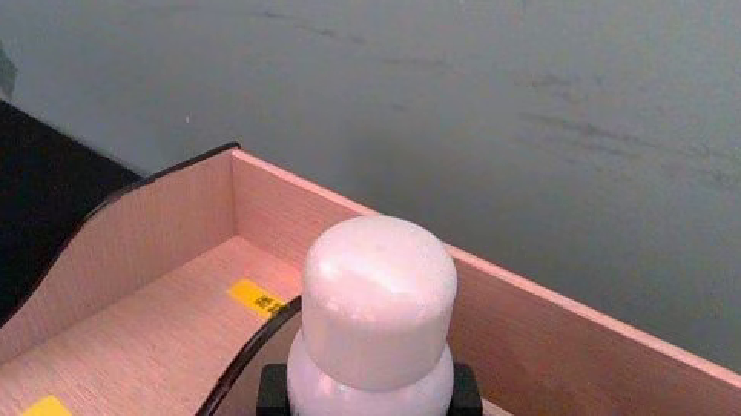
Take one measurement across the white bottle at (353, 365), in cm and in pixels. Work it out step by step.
True size ~ 3.9 cm
Edge pixels: (289, 363), (451, 370)
Apparent size = sqrt((451 - 289)**2 + (370 - 363)**2) = 162 px
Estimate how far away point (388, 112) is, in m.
0.361
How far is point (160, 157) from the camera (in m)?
0.553
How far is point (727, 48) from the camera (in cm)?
23.7
